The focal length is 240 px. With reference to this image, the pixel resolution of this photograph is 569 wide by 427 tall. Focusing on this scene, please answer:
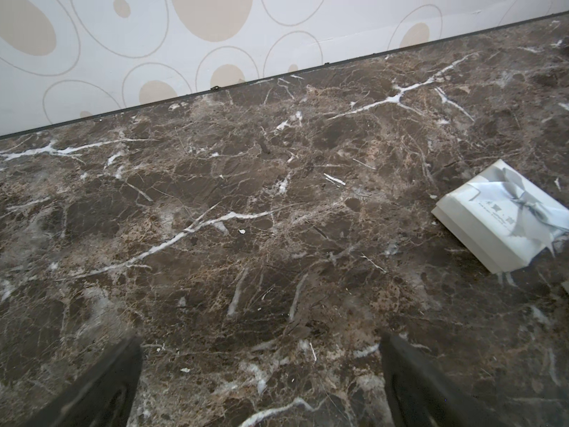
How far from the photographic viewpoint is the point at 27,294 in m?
0.202

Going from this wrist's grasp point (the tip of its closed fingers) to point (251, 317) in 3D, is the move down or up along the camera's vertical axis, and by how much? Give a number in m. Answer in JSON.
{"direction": "down", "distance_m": 0.035}

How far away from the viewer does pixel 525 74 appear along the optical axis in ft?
1.246

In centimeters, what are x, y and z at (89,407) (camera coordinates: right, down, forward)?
(-5.5, 5.1, 6.2)

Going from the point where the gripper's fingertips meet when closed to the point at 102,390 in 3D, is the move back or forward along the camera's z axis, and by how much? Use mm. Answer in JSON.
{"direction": "back", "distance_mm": 28}

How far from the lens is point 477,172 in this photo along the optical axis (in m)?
0.293

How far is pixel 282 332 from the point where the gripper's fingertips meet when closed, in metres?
0.117

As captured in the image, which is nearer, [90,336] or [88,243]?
[90,336]

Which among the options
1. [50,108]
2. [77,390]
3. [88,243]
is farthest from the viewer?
[50,108]

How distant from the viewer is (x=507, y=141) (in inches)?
12.46

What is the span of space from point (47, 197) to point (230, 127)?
230 mm

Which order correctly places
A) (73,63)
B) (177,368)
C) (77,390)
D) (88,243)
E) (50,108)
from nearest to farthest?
(77,390)
(177,368)
(88,243)
(73,63)
(50,108)

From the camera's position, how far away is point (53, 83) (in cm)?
29.4

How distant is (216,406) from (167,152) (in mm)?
254

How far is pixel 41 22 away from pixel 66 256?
0.843 feet

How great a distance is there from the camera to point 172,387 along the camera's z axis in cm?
17.9

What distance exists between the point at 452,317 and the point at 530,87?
0.348 m

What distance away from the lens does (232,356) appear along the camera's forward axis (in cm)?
19.2

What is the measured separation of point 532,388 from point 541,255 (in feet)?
0.368

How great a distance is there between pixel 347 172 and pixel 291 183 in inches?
2.63

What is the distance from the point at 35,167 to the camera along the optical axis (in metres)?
0.268

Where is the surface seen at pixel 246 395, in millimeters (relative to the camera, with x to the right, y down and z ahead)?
(-30, 129, 181)

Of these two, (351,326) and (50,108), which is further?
(50,108)

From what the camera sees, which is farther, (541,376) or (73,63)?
(73,63)

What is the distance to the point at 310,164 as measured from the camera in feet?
0.947

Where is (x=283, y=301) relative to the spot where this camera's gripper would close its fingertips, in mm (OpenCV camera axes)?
(8, 23, 119)

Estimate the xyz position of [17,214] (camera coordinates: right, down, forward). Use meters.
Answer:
(-0.300, 0.001, 0.238)
